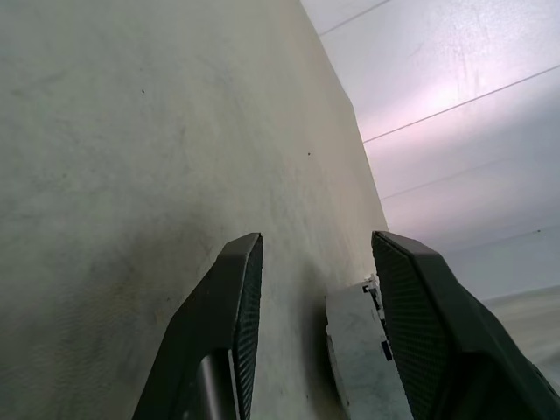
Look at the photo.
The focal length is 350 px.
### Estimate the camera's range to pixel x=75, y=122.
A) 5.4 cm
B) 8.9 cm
B

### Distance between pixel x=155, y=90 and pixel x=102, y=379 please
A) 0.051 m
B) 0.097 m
B

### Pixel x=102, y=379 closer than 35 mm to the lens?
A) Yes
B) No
B

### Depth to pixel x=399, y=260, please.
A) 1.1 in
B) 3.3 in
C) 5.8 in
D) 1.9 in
B

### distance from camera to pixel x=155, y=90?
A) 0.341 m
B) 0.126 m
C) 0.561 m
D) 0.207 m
B

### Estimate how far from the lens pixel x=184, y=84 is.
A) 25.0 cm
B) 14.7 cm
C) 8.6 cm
B

